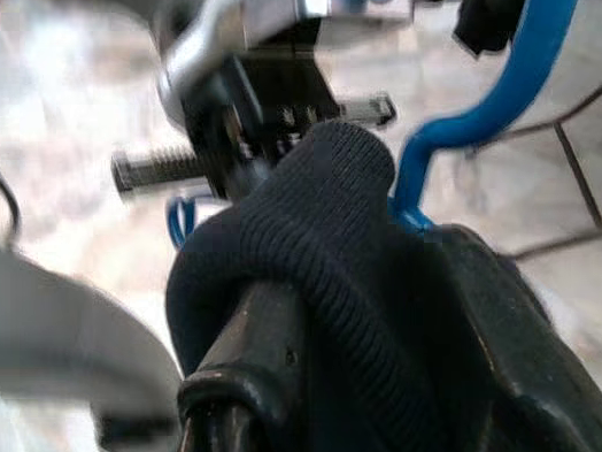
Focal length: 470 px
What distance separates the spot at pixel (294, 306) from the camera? About 7.3 cm
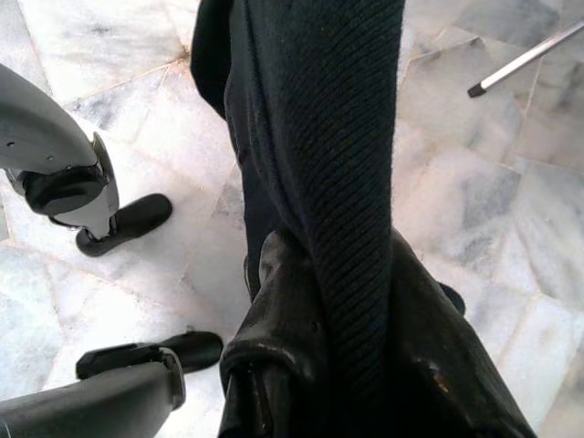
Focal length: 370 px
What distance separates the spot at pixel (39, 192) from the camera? About 36.7 cm
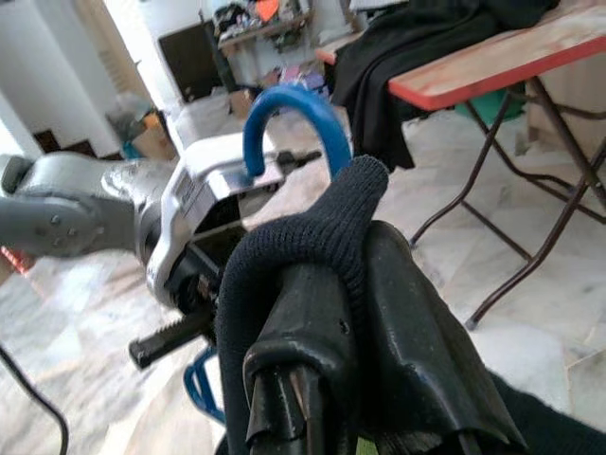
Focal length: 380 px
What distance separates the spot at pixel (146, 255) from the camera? About 24.4 cm
